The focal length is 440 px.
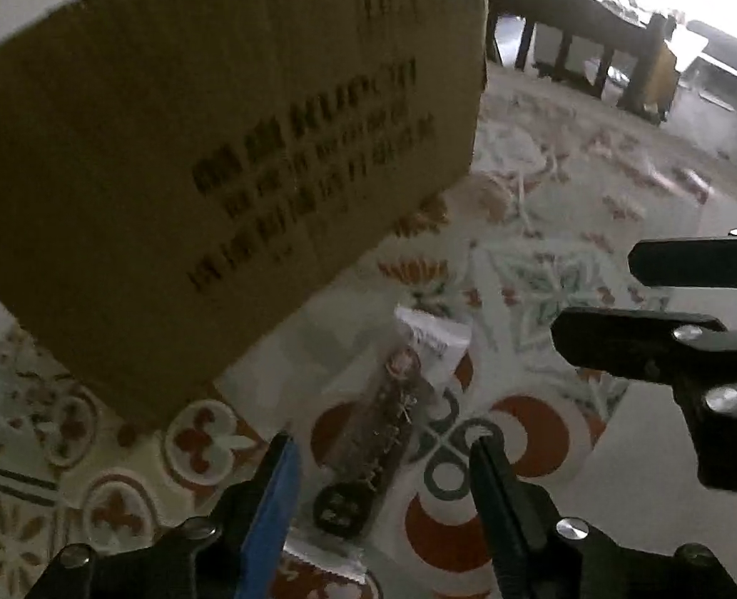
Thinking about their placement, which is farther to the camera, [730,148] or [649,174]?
[730,148]

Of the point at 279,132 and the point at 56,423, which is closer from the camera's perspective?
the point at 279,132

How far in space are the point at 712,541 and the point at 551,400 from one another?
0.09 metres

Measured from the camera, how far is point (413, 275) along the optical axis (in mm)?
207

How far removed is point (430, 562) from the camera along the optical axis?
0.13m

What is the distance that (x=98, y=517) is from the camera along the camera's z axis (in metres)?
0.14

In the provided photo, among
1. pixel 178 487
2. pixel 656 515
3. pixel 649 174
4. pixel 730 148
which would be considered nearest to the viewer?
pixel 656 515

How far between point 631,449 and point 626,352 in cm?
7.2

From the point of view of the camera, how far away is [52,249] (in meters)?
0.09

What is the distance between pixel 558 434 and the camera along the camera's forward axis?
0.15 m

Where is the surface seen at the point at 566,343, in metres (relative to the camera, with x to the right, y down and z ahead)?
(0.058, 0.012, 0.119)

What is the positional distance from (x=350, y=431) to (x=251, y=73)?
122 millimetres

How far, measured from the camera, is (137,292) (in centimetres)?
12.4

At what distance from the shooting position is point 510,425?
0.512 feet

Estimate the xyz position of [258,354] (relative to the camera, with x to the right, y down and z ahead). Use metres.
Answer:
(-0.048, 0.023, 0.186)

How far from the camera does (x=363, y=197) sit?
19.0 centimetres

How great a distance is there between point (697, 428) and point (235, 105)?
0.455ft

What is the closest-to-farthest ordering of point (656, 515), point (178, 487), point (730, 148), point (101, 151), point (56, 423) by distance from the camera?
point (101, 151), point (656, 515), point (178, 487), point (56, 423), point (730, 148)

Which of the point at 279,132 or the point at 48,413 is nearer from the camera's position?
the point at 279,132

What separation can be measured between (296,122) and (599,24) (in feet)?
1.60

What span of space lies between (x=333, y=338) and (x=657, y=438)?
0.476 feet

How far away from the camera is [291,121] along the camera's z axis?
0.442 feet

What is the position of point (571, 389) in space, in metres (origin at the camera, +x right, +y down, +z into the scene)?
(0.083, 0.036, 0.162)
